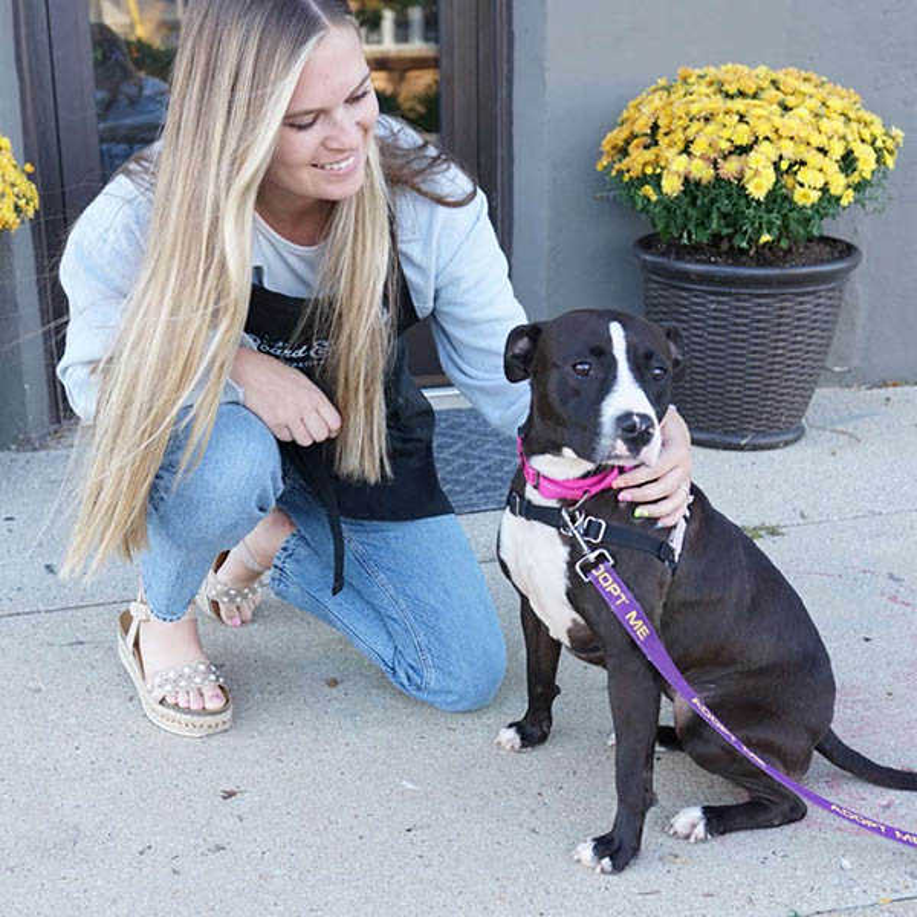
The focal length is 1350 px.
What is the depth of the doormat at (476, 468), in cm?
457.8
